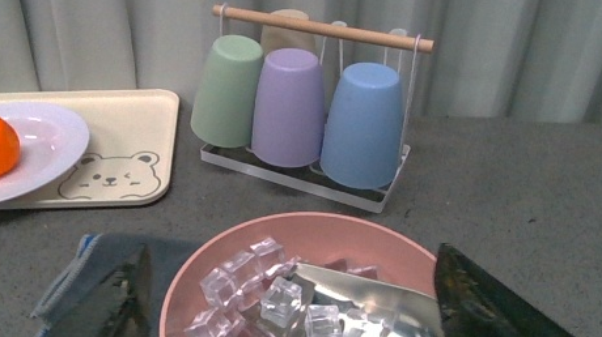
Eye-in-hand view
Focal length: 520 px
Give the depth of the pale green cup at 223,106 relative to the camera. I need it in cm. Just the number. 55.8
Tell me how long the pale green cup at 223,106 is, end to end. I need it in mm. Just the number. 122
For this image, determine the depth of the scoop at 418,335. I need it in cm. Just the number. 31.3
